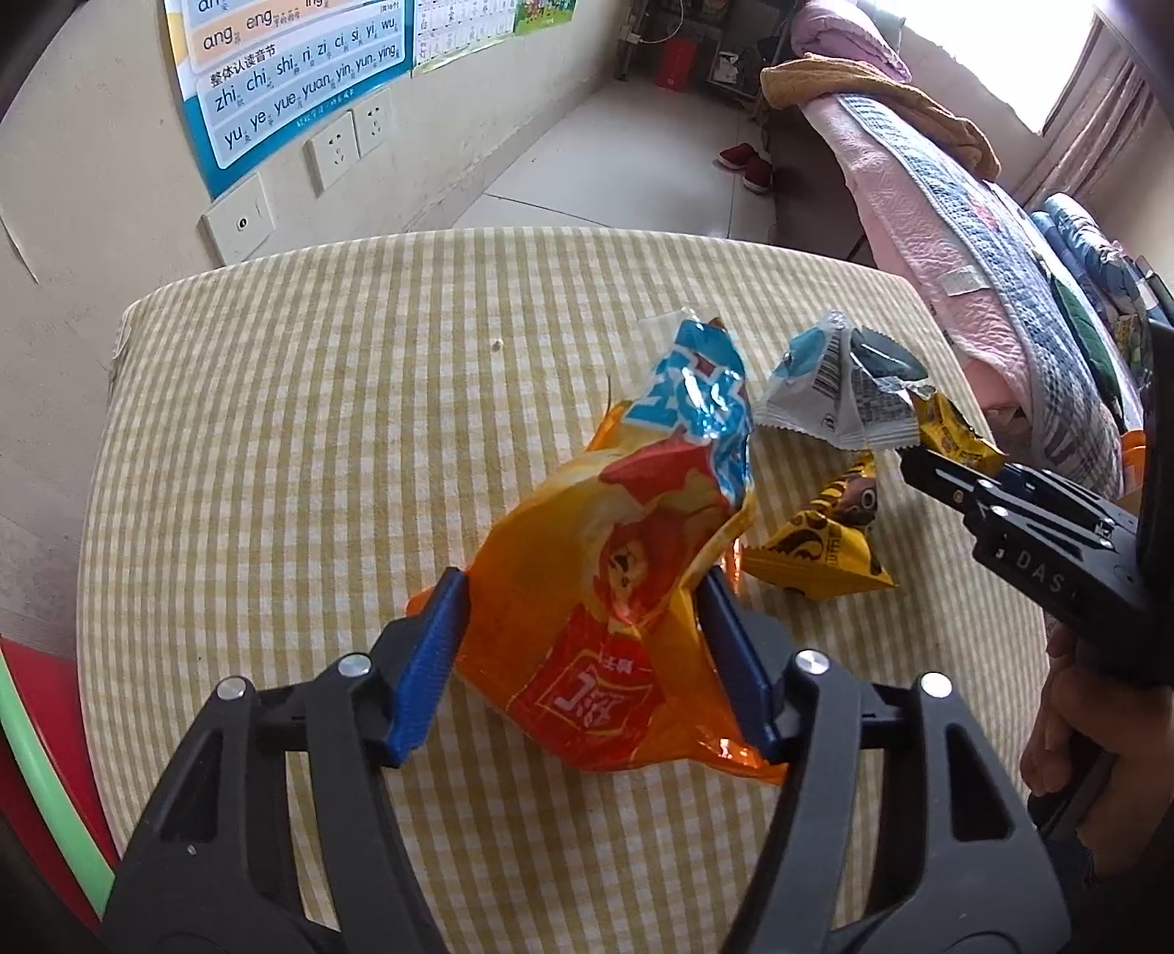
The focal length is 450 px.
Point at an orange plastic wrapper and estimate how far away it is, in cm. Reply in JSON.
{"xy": [585, 641], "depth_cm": 10.4}
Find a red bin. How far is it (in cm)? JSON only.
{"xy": [670, 78], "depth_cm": 147.7}
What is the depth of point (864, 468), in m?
0.142
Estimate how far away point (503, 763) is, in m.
0.115
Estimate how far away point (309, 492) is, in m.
0.140
